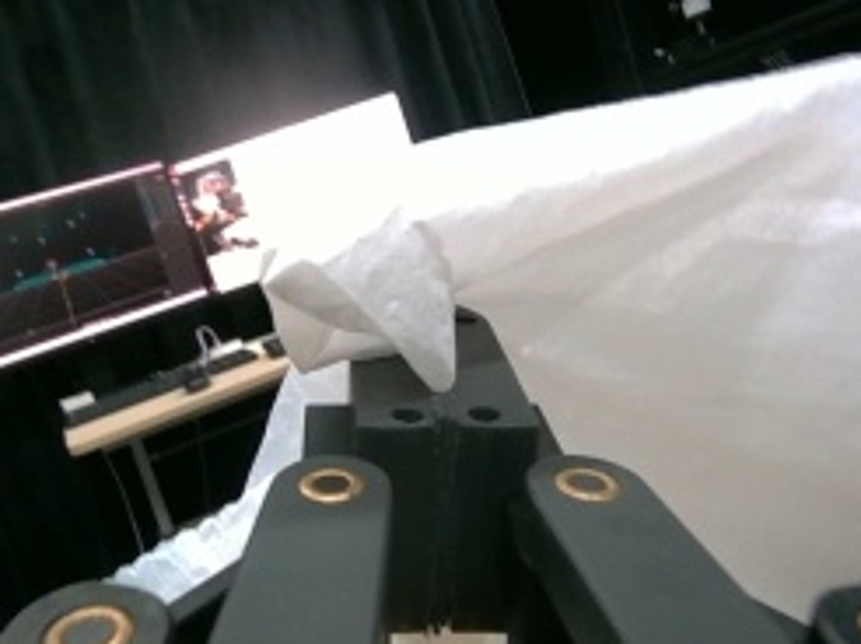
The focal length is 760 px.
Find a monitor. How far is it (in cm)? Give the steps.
Pixel: (64, 260)
Edges: (33, 194), (79, 341)
Span in pixels = sqrt((79 - 33)^2 + (341 - 194)^2) = 154 px
Physical span ≈ 34.4 cm
Distance = focal length * physical span / span in pixels = 760 * 34.4 / 154 = 169.8 cm
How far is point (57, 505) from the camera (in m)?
1.914
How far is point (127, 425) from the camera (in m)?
1.425
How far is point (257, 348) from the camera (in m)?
1.730
